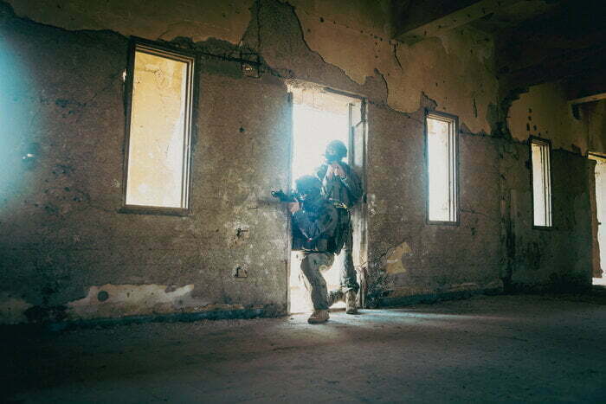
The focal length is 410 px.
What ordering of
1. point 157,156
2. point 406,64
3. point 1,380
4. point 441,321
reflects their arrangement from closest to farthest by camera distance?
point 1,380, point 441,321, point 406,64, point 157,156

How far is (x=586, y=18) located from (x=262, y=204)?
5385 mm

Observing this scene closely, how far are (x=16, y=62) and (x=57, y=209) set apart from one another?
121 cm

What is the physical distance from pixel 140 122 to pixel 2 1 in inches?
138

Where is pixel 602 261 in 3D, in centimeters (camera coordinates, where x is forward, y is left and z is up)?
(1045, -771, -154)

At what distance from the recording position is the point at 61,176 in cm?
333

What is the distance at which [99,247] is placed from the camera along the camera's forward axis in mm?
3445

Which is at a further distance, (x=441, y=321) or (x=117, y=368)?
(x=441, y=321)

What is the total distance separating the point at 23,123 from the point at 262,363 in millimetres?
2641

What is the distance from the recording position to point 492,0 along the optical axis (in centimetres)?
456

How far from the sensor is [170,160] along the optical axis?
22.9 feet

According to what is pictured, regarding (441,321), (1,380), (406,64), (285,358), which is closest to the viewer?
(1,380)

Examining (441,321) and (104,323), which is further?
(441,321)

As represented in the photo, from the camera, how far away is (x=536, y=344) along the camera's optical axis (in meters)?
3.32

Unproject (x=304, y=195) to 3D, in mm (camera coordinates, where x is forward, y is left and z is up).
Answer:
(4434, -14, 66)

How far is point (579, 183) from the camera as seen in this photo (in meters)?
8.18

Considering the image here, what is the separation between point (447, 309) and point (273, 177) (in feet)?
9.25

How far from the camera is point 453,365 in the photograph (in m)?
2.69

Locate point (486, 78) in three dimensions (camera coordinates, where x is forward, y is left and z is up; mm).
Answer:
(6816, -3080, 2082)

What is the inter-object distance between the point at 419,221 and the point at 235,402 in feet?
14.0

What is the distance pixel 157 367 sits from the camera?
2.51 metres

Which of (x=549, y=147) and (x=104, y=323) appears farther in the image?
(x=549, y=147)

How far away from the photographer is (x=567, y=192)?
794 centimetres
